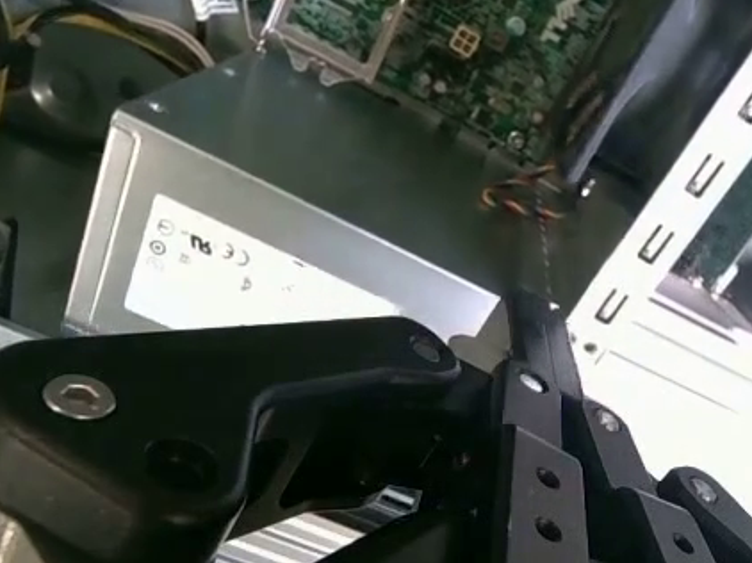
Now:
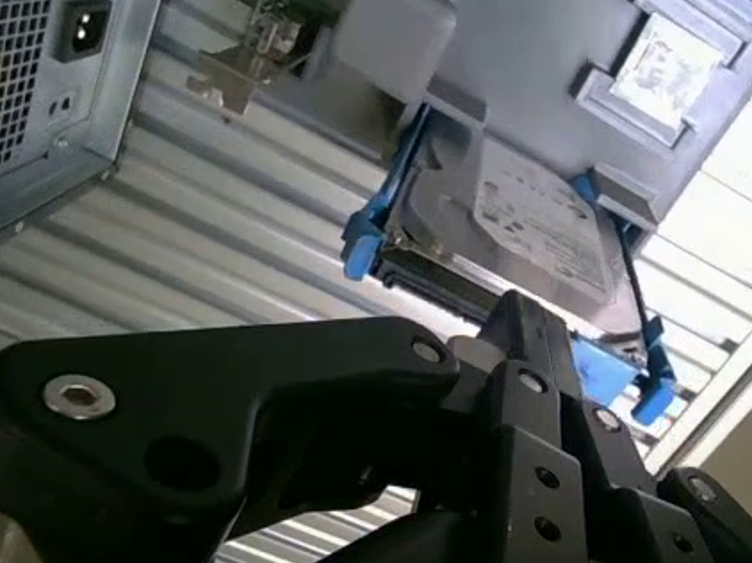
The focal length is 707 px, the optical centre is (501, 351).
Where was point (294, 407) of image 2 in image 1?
on the gripper
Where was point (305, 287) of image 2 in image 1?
hidden
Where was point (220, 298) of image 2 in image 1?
hidden
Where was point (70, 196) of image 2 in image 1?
hidden
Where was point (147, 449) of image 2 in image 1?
on the gripper
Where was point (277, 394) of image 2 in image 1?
on the gripper
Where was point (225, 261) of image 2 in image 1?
hidden
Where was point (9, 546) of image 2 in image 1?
on the gripper
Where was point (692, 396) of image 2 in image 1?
out of view
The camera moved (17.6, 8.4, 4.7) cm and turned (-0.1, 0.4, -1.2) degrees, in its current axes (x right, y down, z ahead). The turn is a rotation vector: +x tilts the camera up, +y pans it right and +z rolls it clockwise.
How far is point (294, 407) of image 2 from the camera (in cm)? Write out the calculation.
Same point in image 1: it moves with the camera, so can't triangulate
Depth ≈ 8.6 cm
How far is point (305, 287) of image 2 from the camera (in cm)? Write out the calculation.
Same point in image 1: hidden, so can't triangulate
Depth ≈ 39.3 cm
